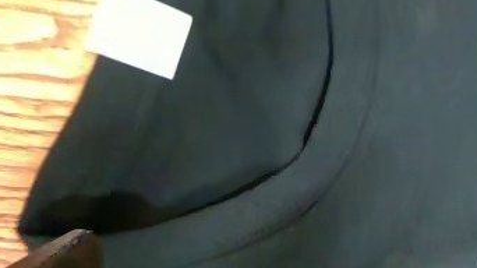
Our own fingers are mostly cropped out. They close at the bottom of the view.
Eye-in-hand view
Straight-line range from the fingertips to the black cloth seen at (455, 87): 0.128 metres.
